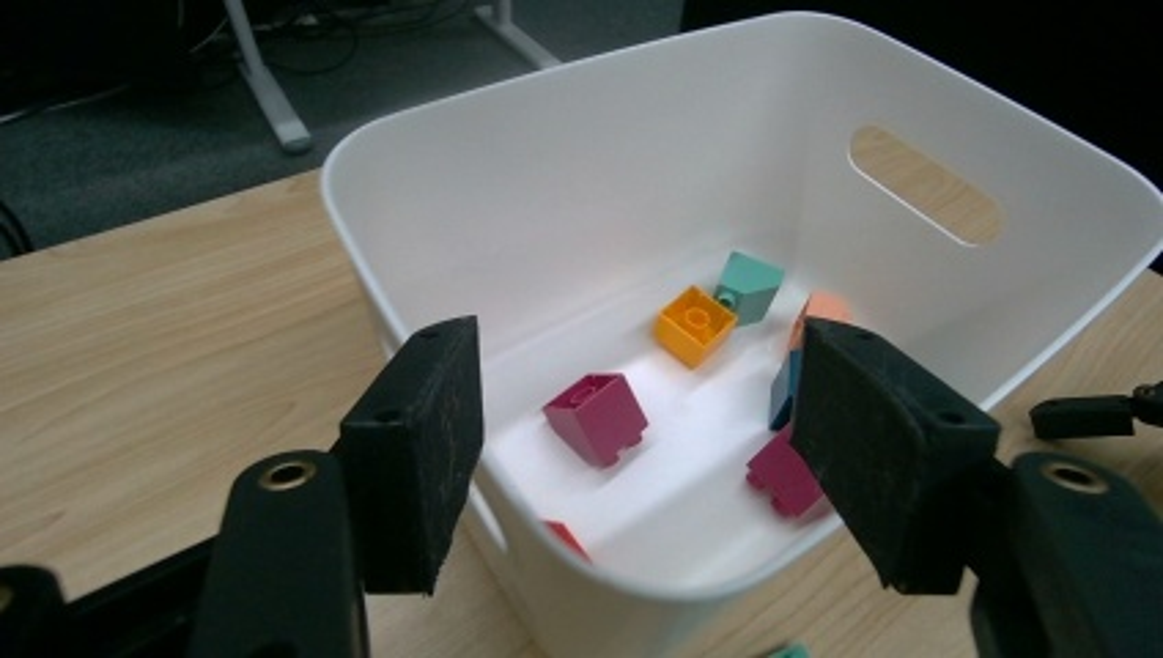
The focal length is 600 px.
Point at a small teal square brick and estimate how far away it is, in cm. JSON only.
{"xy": [750, 281], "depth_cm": 32.5}
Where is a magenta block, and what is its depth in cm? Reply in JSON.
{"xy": [596, 415], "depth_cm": 26.5}
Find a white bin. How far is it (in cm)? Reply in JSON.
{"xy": [549, 198], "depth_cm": 27.0}
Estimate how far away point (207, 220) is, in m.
0.366
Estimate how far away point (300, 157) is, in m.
1.436
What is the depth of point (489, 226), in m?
0.258
